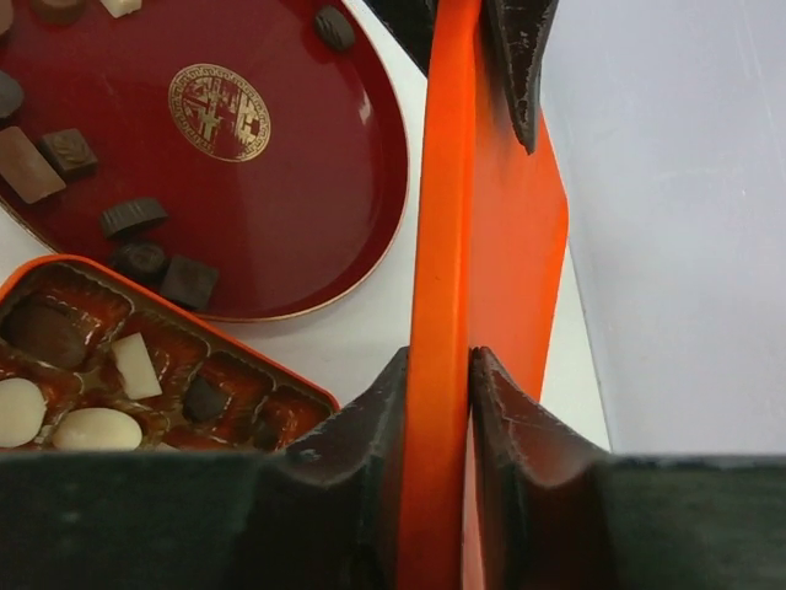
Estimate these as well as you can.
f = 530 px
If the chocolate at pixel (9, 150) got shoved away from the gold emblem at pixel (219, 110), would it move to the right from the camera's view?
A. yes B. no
B
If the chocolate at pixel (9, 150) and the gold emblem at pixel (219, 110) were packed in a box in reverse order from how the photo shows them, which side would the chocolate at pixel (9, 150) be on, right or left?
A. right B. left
A
